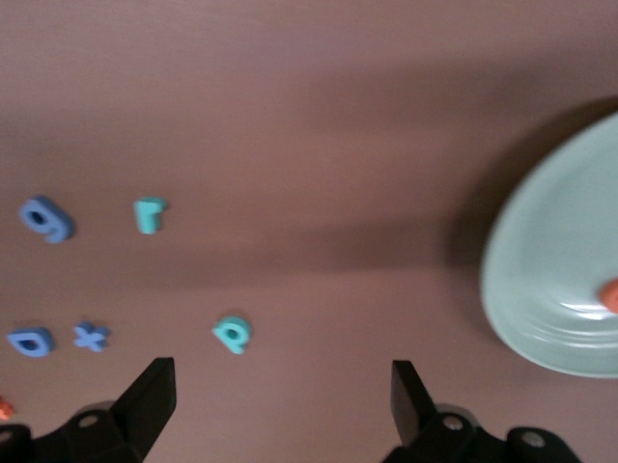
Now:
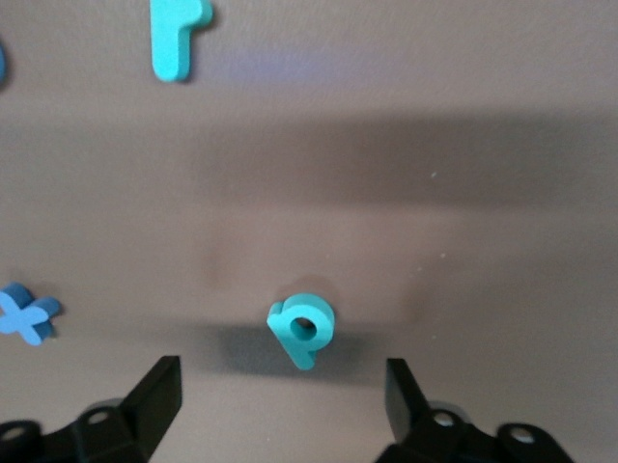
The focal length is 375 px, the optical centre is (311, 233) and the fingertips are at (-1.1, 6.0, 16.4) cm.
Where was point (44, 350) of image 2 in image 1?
[103, 354]
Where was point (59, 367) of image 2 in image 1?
[112, 361]
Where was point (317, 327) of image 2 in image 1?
[239, 333]
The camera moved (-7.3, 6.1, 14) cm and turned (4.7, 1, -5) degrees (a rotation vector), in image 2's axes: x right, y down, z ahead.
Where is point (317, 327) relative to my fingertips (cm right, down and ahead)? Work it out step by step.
Same point in image 1: (239, 333)
Lens distortion: small
Without the rotation = (239, 333) rotated by (-4.7, -1, 5) degrees = (220, 360)
Shift in x = 220 - 317 = -97 px
Pixels from centre = 220 - 311 = -91 px
Depth = (focal length · move right - pixels from centre · move ahead) / shift = (375 · (-7.3) - (-91) · 14) / (-97) = (-2737.5 - (-1274)) / (-97) = -1463.5 / (-97) = 15.1 cm
Right of the camera = (x - centre x) · depth / focal length = (317 - 311) · 15.1 / 375 = 0.2 cm
Down from the camera = (y - centre y) · depth / focal length = (327 - 233) · 15.1 / 375 = 3.8 cm
From the fingertips = (right, down, depth) - fingertips = (0.2, 3.8, 15.1) - (-1.1, 6.0, 16.4) = (1.3, -2.2, -1.3) cm
Between the fingers? no
